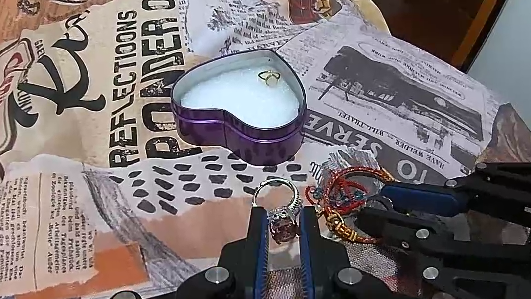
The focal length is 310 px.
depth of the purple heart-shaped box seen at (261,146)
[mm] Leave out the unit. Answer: 200
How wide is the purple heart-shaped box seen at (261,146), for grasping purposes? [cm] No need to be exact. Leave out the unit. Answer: 9
